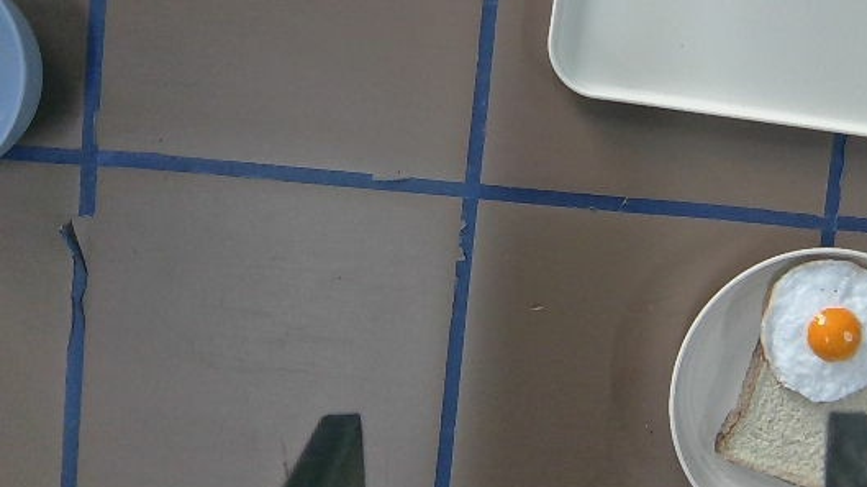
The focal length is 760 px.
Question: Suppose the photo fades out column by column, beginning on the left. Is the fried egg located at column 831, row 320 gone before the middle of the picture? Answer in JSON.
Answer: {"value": "no"}

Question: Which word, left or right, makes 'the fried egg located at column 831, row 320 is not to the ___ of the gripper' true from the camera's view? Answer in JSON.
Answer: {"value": "left"}

